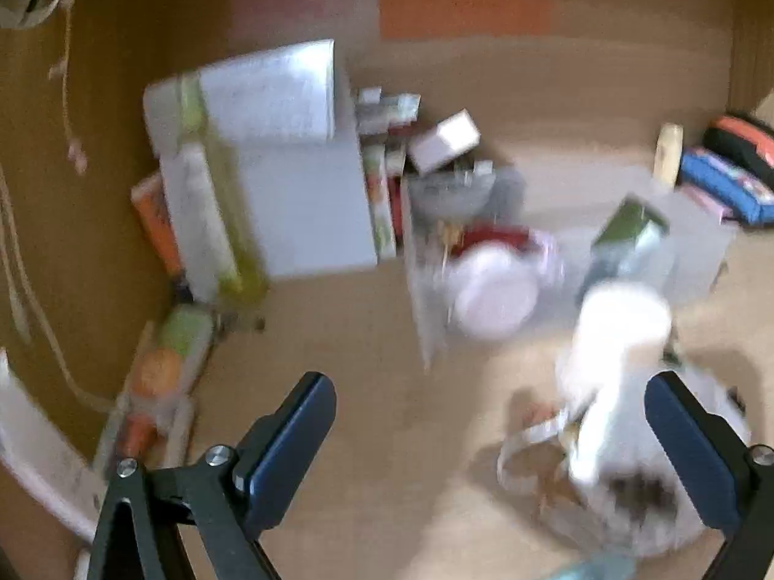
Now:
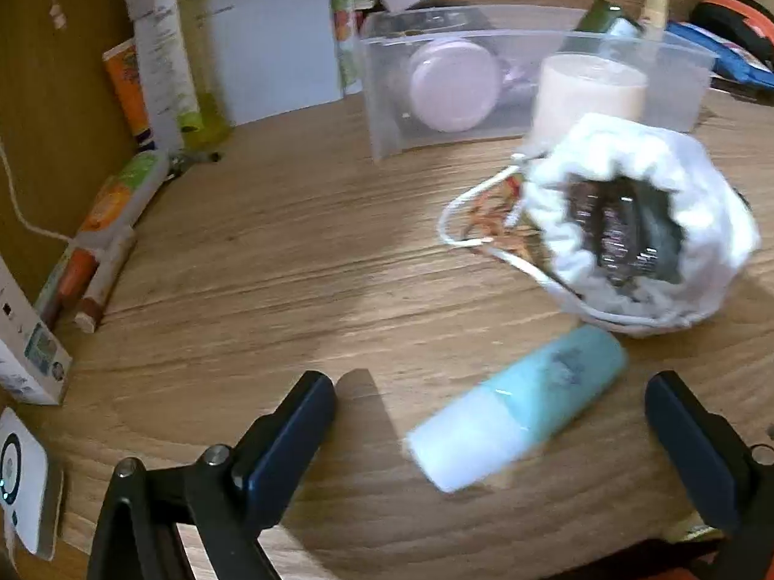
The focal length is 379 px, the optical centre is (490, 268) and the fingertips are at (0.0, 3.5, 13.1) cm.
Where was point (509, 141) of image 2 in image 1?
[544, 337]
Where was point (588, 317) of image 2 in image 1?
[609, 548]
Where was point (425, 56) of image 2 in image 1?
[470, 276]
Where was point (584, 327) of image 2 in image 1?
[605, 553]
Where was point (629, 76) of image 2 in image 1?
[656, 315]
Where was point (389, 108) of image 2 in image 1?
[435, 312]
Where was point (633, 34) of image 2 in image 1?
[659, 236]
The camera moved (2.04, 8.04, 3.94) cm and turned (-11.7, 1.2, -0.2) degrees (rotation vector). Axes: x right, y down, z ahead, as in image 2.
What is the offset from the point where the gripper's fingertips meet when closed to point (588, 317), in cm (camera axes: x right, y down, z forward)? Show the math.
In image 1: (609, 548)
Lens distortion: too large to triangulate
Depth by eye: about 12.3 cm
Right of the camera = (x - centre x) * depth / focal length = (588 - 490) * 12.3 / 379 = 3.2 cm
Down from the camera = (y - centre y) * depth / focal length = (317 - 268) * 12.3 / 379 = 1.6 cm
Offset = (right, down, depth) - fingertips = (3.2, 1.6, 12.3) - (0.0, 3.5, 13.1) = (3.2, -1.9, -0.8) cm
Is that point where the fingertips would close? no
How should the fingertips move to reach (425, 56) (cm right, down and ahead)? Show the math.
In image 1: (470, 276)
Lens distortion: too large to triangulate
Depth by eye: about 18.2 cm
Right of the camera: about -3.6 cm
Down from the camera: about -11.6 cm
Offset = (right, down, depth) - fingertips = (-3.6, -11.6, 18.2) - (0.0, 3.5, 13.1) = (-3.6, -15.1, 5.1) cm
Is that point where the fingertips would close? no
